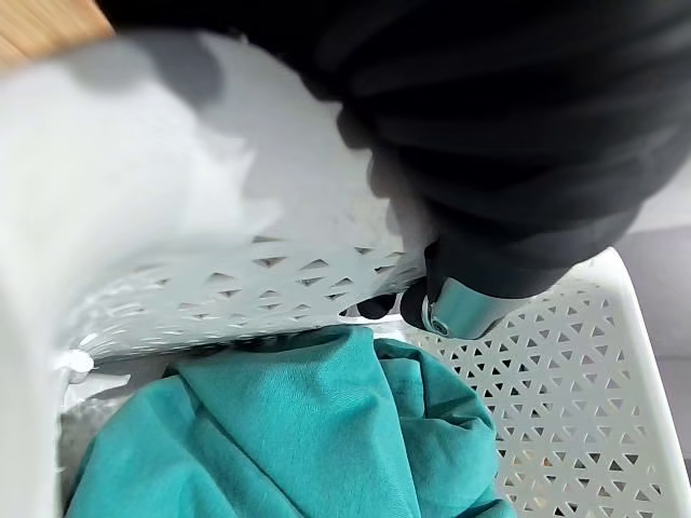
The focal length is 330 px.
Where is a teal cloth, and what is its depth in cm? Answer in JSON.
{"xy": [335, 423], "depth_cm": 10.2}
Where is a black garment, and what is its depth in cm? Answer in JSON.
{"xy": [533, 118], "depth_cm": 4.5}
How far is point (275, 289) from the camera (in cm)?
8.1
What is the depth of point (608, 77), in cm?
4.0
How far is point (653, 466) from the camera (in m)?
0.152
